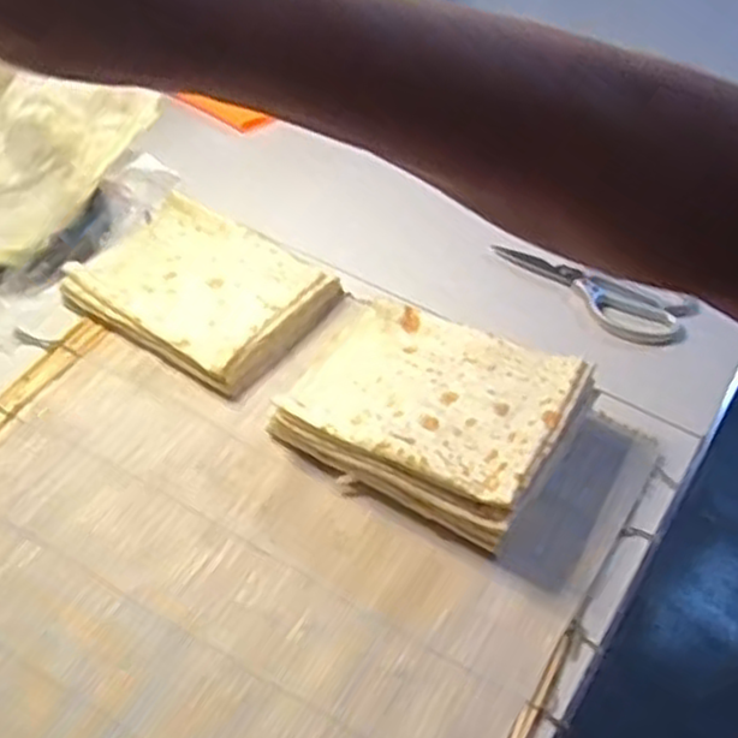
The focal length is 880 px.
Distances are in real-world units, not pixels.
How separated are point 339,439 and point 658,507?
28.1 centimetres

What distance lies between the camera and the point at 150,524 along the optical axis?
2.402ft

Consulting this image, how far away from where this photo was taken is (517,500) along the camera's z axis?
0.649m

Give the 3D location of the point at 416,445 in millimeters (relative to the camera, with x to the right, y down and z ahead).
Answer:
(39, 61, 692)

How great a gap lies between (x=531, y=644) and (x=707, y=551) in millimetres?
1224

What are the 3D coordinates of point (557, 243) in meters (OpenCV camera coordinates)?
(0.073, -0.048, 0.338)

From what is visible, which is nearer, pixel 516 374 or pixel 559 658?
pixel 559 658

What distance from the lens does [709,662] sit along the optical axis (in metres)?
1.586

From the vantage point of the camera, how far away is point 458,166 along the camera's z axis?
1.011 ft

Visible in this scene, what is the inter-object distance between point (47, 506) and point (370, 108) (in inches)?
22.31

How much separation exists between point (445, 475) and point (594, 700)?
0.994m

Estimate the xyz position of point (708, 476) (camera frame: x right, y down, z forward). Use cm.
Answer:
(68.9, 21.9, 172.9)

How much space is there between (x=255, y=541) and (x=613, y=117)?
508 mm

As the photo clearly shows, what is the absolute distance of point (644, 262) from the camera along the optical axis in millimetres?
333

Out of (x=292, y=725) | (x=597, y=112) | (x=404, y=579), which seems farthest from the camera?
(x=404, y=579)

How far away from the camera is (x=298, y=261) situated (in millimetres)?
884

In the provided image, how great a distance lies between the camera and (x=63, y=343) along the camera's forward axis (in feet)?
2.828

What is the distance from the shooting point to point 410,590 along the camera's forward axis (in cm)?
68.4

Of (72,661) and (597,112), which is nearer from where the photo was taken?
(597,112)

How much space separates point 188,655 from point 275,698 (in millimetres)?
76

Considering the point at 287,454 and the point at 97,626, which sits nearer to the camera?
the point at 97,626

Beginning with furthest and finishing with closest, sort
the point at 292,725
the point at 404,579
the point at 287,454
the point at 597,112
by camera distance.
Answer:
1. the point at 287,454
2. the point at 404,579
3. the point at 292,725
4. the point at 597,112

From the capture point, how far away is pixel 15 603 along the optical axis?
0.678 m
